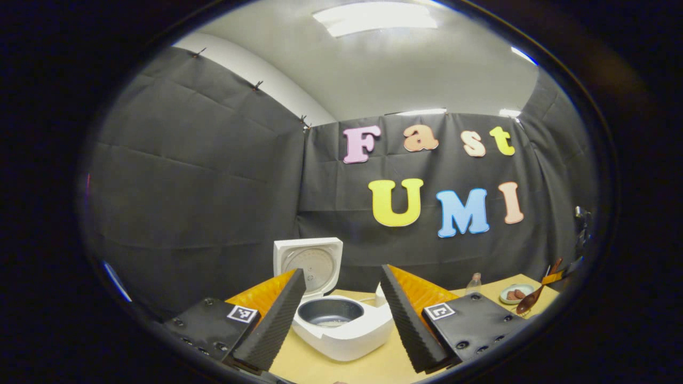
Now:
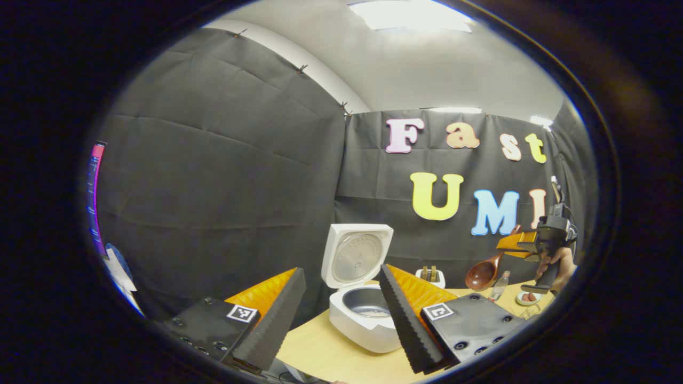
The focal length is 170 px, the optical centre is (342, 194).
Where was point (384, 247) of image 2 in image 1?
[336, 259]
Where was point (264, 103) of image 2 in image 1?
[219, 125]
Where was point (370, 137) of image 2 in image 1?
[327, 149]
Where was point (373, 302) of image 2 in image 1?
[333, 312]
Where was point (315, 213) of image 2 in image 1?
[278, 229]
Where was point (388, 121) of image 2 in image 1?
[345, 132]
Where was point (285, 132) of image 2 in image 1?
[241, 152]
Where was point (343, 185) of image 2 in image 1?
[304, 200]
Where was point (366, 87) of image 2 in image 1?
[330, 98]
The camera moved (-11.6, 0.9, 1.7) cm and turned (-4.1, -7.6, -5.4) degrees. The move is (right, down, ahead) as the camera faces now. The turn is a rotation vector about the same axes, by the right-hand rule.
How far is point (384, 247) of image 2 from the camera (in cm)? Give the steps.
In image 1: (336, 259)
Lens distortion: too large to triangulate
Depth: about 54.2 cm
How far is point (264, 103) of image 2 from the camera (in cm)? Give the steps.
In image 1: (219, 125)
Lens distortion: too large to triangulate
Depth: about 67.2 cm
